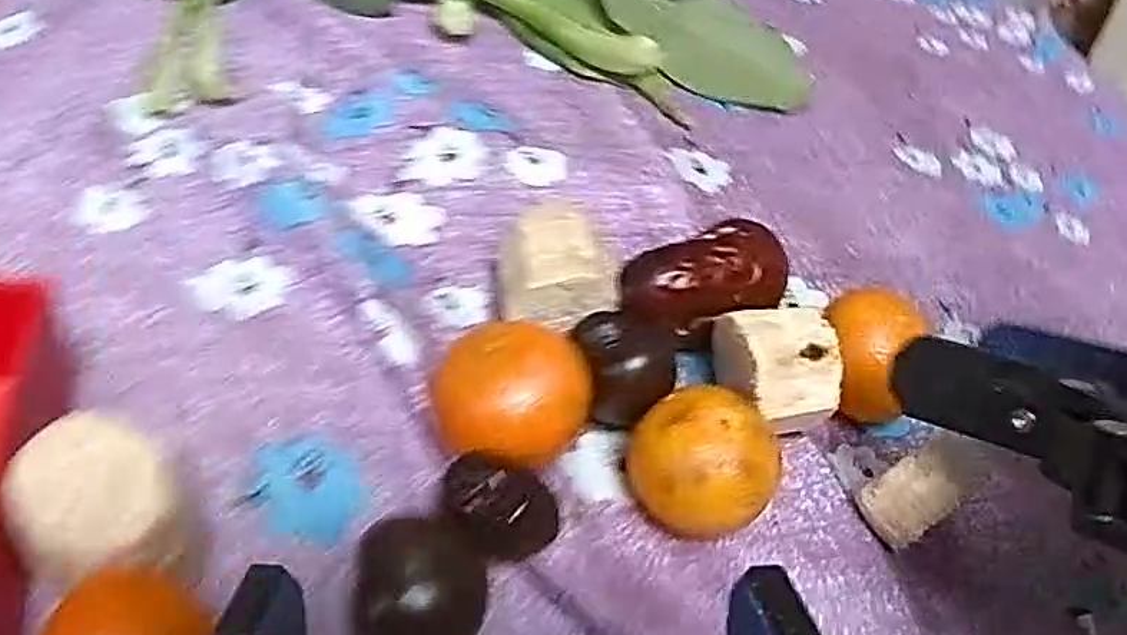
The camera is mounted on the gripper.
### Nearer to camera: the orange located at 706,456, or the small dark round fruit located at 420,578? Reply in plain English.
Looking at the orange located at 706,456 and the small dark round fruit located at 420,578, what sits nearer the lens is the small dark round fruit.

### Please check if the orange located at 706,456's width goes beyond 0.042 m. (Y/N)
N.

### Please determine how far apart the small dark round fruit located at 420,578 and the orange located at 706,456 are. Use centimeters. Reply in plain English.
Between the small dark round fruit located at 420,578 and the orange located at 706,456, the distance is 6.4 cm.

